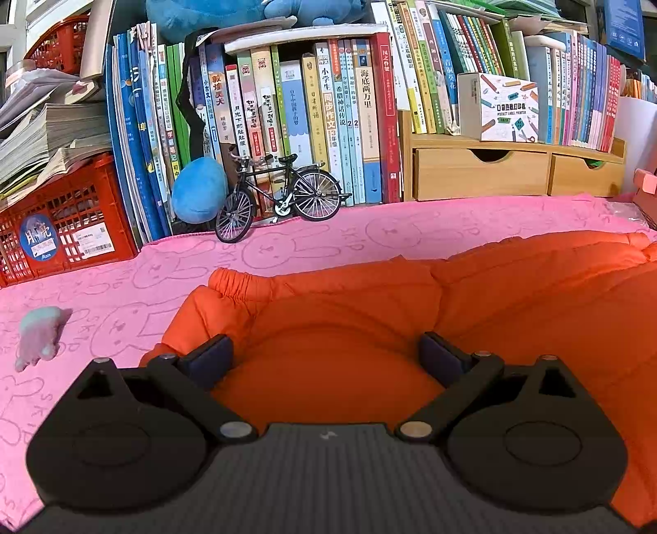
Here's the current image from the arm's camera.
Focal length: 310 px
Based on this photo, what's the distance between the pink bunny-print cloth seen at (123, 296) and the toy bicycle seen at (283, 197) (centimetres)?
=> 21.6 cm.
For the toy bicycle seen at (283, 197) and the pink bunny-print cloth seen at (123, 296), which is farther from the camera?
=> The toy bicycle.
Depth of the spot at pixel (312, 173) from the viewer (centimetres)?
=> 37.1 cm.
Which one's nearer, the spot at pixel (82, 351) or the books seen at (288, 115)?
=> The spot at pixel (82, 351).
